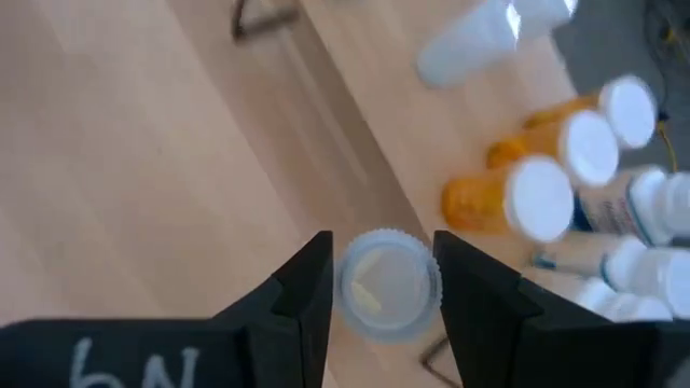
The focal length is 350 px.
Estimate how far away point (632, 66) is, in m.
1.861
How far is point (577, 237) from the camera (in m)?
0.254
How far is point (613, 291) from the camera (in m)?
0.204
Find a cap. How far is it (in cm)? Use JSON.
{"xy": [386, 292], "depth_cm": 9.9}
